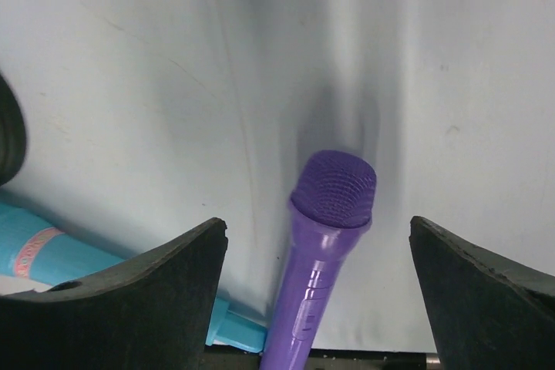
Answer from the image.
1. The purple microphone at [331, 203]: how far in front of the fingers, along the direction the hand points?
2.0 cm
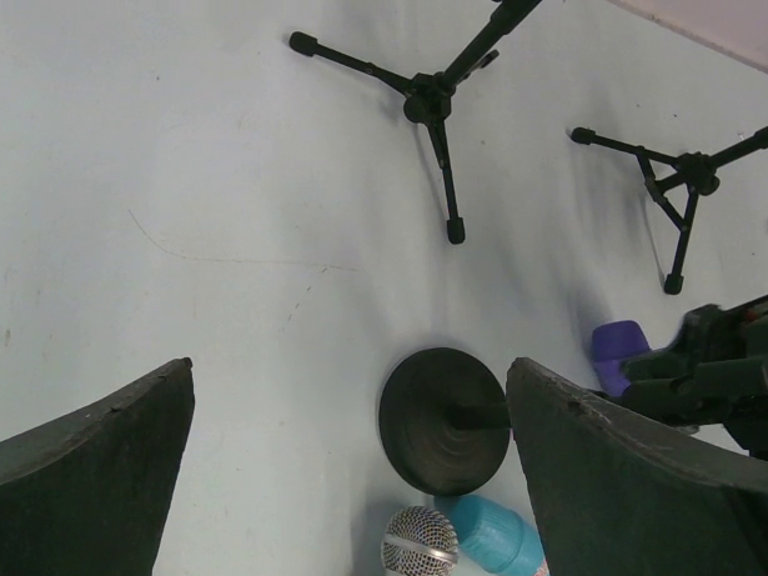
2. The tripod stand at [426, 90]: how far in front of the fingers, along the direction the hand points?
33.1 cm
